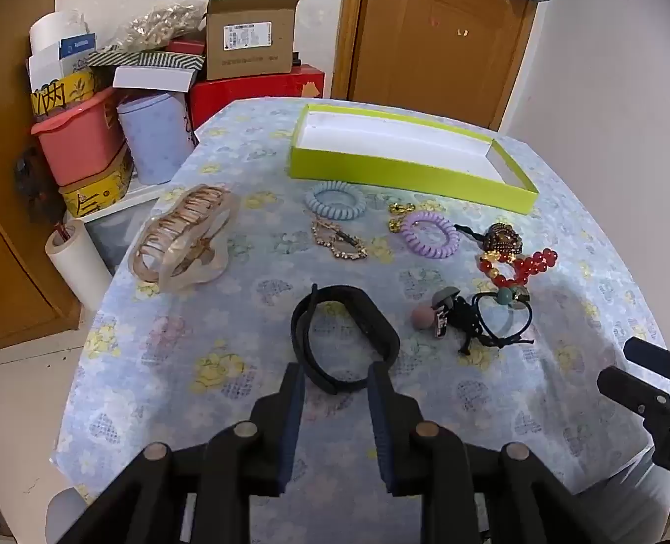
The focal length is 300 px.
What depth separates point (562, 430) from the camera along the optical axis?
0.456ft

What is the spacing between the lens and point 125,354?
149mm

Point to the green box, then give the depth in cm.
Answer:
(408,172), 27.8 cm

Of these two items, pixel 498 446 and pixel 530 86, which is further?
pixel 530 86

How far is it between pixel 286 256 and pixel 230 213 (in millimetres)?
51

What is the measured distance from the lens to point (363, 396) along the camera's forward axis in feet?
0.502

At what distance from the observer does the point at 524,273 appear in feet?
0.748

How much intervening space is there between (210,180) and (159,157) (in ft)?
1.859

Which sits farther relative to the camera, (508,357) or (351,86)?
(351,86)

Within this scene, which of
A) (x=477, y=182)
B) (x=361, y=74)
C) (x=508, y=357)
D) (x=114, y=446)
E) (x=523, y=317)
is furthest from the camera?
(x=361, y=74)

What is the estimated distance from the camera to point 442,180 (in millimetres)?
282

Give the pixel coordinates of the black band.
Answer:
(344, 337)

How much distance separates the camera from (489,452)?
6.6 cm

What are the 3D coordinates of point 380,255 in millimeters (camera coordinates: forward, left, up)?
(226, -34, 12)

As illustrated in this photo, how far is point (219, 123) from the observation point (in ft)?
1.260

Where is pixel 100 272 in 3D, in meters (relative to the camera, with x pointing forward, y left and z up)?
(0.676, 0.669, 0.012)

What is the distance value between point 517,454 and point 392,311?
138 millimetres

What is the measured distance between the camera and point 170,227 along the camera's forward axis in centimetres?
16.2

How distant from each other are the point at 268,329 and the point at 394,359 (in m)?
0.075
